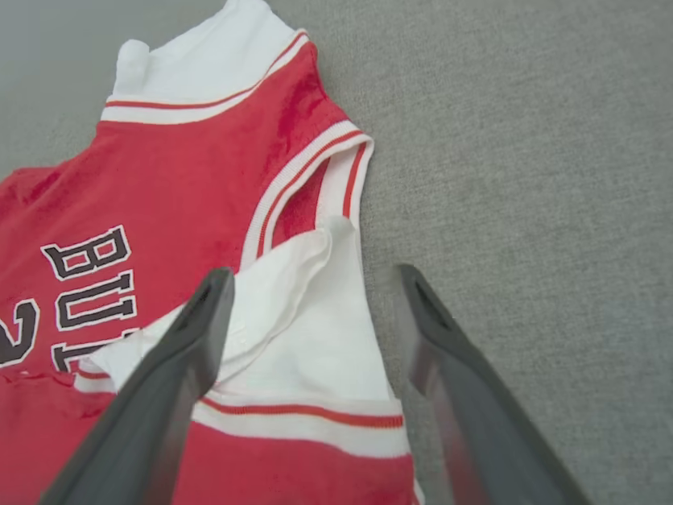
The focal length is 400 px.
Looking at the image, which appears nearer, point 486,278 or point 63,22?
point 486,278

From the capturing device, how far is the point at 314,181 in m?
0.20

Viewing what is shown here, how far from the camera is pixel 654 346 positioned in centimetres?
13.9

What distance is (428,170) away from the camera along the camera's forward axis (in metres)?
0.18

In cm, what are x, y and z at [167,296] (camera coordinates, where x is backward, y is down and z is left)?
(-20.4, 2.4, 8.9)

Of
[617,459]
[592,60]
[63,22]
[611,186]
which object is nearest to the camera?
[617,459]

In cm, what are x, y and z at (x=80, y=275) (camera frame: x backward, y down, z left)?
(-23.1, 1.4, 15.9)

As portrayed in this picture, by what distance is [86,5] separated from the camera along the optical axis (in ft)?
2.20

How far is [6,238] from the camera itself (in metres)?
0.27

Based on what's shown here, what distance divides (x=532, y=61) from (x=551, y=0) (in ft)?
0.14

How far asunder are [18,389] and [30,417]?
0.84 inches

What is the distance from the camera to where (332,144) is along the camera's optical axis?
19.4 cm

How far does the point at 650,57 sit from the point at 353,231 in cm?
14.6

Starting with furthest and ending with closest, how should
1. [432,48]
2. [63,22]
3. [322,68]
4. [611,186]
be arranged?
[63,22], [322,68], [432,48], [611,186]

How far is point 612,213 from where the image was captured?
0.15 meters

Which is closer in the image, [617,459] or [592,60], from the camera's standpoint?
[617,459]

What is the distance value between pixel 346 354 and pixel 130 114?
0.22 metres

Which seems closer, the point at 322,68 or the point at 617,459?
the point at 617,459

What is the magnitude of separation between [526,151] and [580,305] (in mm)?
67

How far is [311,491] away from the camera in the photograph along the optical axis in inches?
5.72

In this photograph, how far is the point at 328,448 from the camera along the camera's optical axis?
0.483 ft

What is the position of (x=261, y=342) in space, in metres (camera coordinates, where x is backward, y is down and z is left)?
(-0.167, 0.038, 0.032)
